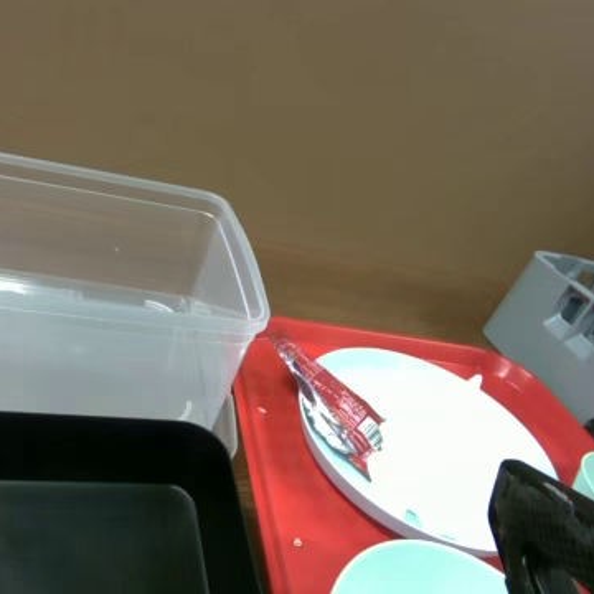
**In this wrist-cam shot, should you move up or down to point straight at the black tray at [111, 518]?**
down

**Where is the black tray left-right relative to the gripper fingers, and how far (inches)?**
left 2.5

**Report the distance the black tray lies ahead of the fingertips along the gripper's heading. Report lengths in inches. Number only.**
5.0

